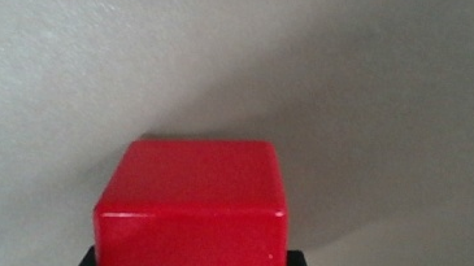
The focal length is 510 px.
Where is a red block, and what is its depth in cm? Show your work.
Position in the image: (188, 243)
Edges: (95, 251), (286, 251)
Apparent size = 286 - 95 = 191 px
True size ~ 5.1 cm
Depth = focal length * true size / apparent size = 510 * 5.1 / 191 = 13.6 cm
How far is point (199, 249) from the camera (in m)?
0.13
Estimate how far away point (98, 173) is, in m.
0.18
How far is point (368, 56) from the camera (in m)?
0.17
